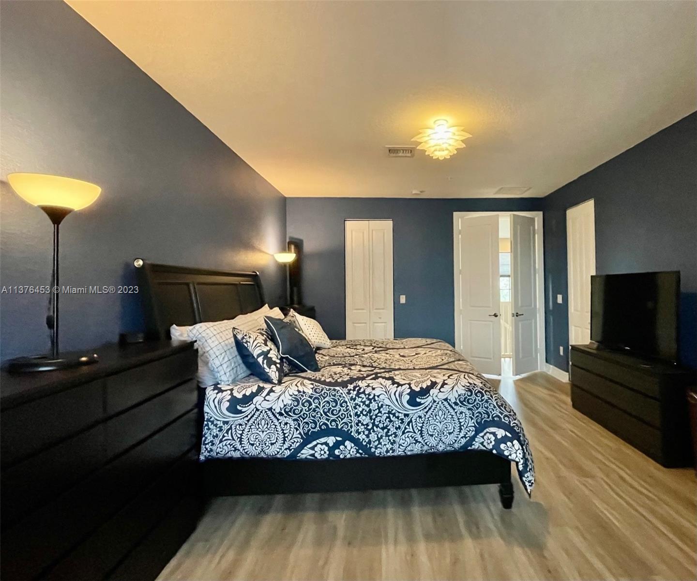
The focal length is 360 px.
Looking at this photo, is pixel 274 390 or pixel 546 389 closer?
pixel 274 390

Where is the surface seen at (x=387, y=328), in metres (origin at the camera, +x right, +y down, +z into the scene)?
(0.59, 0.57, 5.39)

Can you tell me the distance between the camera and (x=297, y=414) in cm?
200

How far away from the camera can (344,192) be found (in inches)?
200

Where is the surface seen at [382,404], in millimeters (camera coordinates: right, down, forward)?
(192, 639, 2039)

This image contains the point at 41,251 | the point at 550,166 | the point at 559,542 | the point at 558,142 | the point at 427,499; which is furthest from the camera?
the point at 550,166

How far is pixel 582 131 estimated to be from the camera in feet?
9.89

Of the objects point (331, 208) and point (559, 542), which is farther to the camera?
point (331, 208)

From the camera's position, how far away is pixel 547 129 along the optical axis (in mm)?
2961

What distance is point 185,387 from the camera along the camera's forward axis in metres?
1.84

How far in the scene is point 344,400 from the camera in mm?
2037

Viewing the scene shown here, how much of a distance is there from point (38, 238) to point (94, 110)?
0.76m

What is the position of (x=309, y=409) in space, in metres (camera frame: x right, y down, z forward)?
(-0.22, 0.66, 2.01)

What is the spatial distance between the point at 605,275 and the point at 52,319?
4.20 m

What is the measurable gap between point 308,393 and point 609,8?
2.40m

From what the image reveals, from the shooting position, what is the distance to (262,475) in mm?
2098

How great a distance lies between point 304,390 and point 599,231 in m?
3.79

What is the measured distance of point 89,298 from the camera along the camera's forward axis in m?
1.79

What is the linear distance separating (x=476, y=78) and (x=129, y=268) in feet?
7.70

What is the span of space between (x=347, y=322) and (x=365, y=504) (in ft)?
10.8

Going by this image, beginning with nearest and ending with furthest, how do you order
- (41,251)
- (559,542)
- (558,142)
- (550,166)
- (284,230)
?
1. (41,251)
2. (559,542)
3. (558,142)
4. (550,166)
5. (284,230)

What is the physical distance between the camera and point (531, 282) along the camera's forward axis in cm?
530

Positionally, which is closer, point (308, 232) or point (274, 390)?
point (274, 390)
